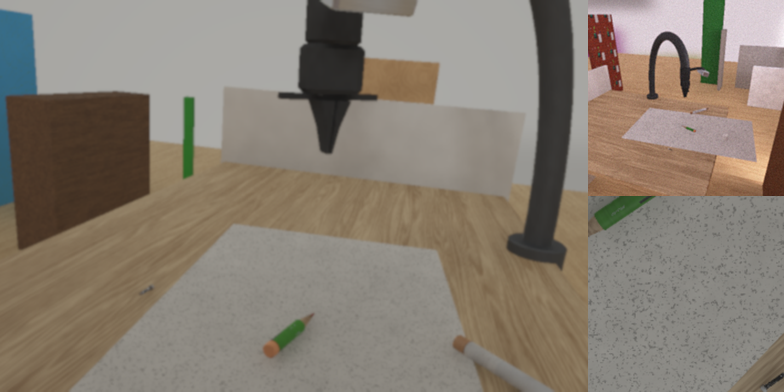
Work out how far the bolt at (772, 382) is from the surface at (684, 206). 161 mm.
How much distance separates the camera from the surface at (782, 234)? 336 mm.
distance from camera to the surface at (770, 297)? 355 mm.
